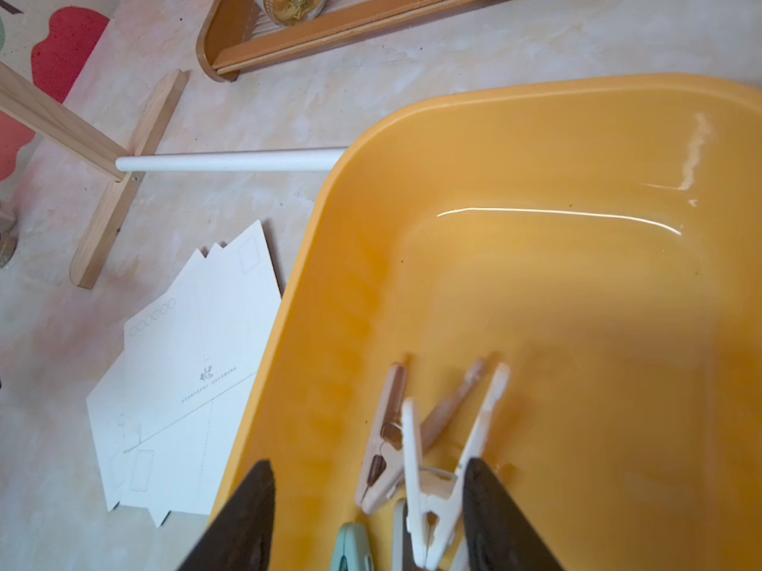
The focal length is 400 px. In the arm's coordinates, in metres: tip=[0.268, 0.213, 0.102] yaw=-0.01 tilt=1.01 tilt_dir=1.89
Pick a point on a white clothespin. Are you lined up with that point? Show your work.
White clothespin: pixel (433, 490)
Going straight down, the gripper lands at: (430, 482)
Gap right in the picture ≈ 0.000 m
Gap up in the picture ≈ -0.002 m
Picture right, in the arm's axes = (cos(yaw), sin(yaw)) = (cos(-0.01), sin(-0.01)) = (1.000, -0.010)
Picture up, in the arm's axes = (-sin(yaw), cos(yaw)) = (0.010, 1.000)
Move = gap right × picture right + gap up × picture up = 0.000 × (1.000, -0.010) + (-0.002) × (0.010, 1.000) = (0.000, -0.002) m
New position = tip + move = (0.268, 0.213) + (0.000, -0.002) = (0.268, 0.211) m
Distance to move = √(0.000² + (-0.002)²) = 0.002 m
Lined up (within 0.02 m)? 0.002 < 0.02, so yes
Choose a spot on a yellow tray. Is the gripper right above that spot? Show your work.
Yellow tray: pixel (633, 235)
Going straight down, the gripper lands at: (430, 482)
Gap right in the picture ≈ 0.082 m
Gap up in the picture ≈ 0.086 m
Picture right, in the arm's axes = (cos(yaw), sin(yaw)) = (cos(-0.01), sin(-0.01)) = (1.000, -0.010)
Picture up, in the arm's axes = (-sin(yaw), cos(yaw)) = (0.010, 1.000)
Move = gap right × picture right + gap up × picture up = 0.082 × (1.000, -0.010) + 0.086 × (0.010, 1.000) = (0.083, 0.085) m
New position = tip + move = (0.268, 0.213) + (0.083, 0.085) = (0.351, 0.298) m
Distance to move = √(0.083² + 0.085²) = 0.119 m
Lined up (within 0.02 m)? 0.119 ≥ 0.02, so no
